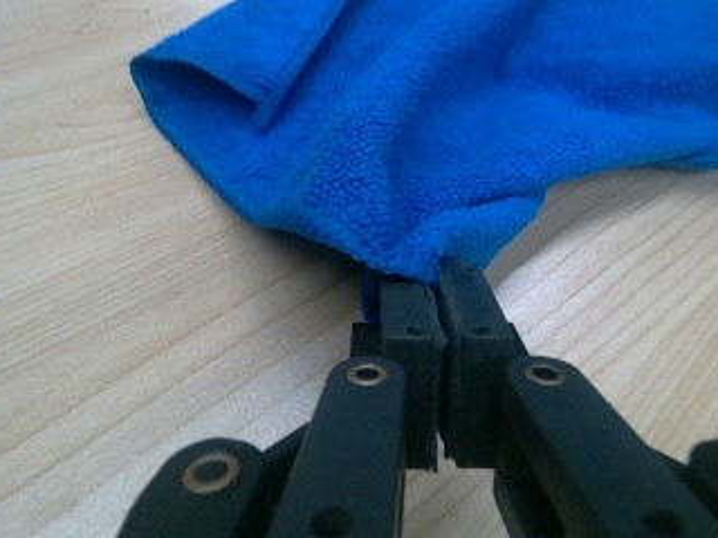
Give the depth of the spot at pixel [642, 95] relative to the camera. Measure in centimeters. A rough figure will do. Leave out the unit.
18

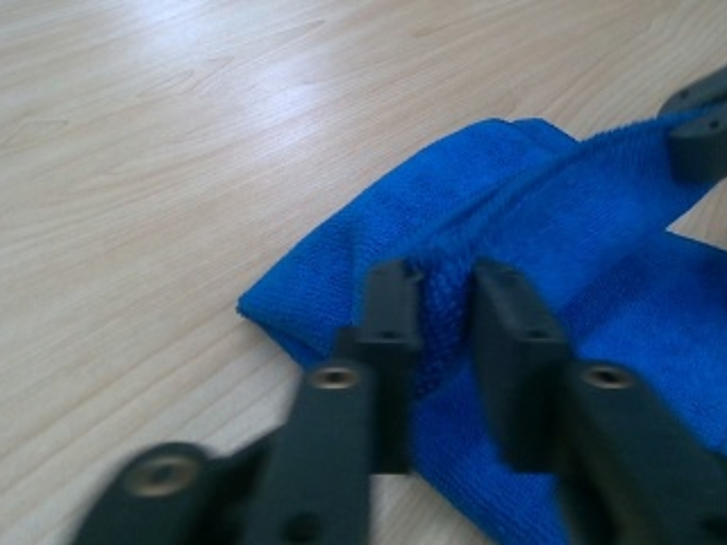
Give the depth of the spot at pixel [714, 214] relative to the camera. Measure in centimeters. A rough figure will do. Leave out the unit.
23

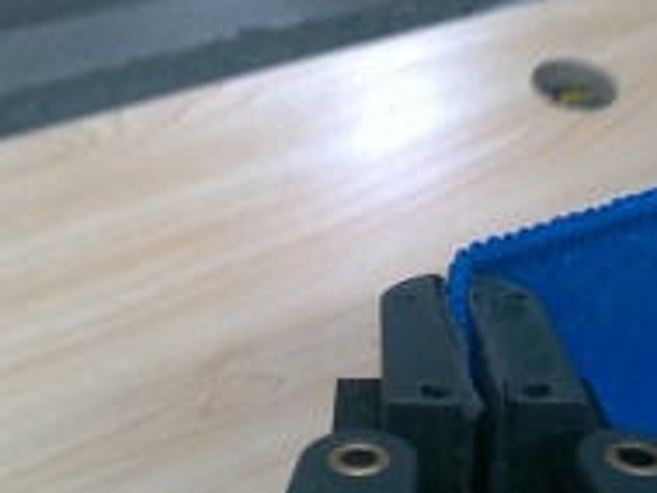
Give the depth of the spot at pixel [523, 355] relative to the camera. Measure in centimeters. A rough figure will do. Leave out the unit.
9

